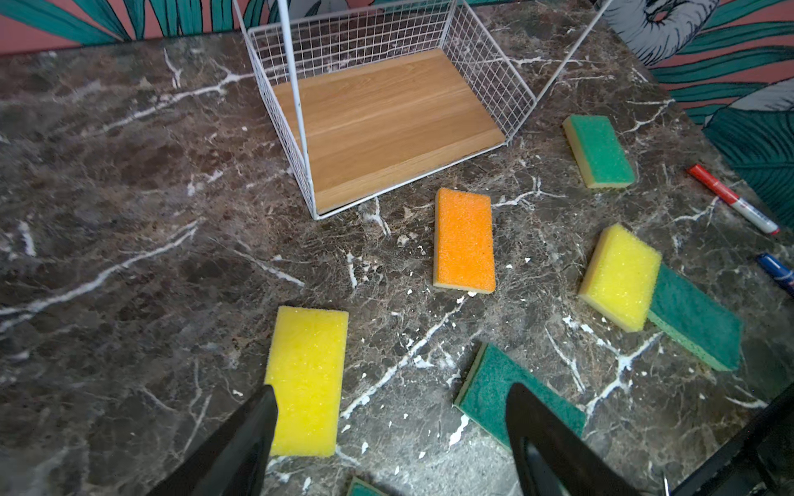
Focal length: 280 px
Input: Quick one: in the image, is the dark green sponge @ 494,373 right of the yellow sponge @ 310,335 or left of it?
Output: Right
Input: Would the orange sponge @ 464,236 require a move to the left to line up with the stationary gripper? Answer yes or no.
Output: Yes
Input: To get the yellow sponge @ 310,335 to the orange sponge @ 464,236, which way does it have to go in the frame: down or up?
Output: Up
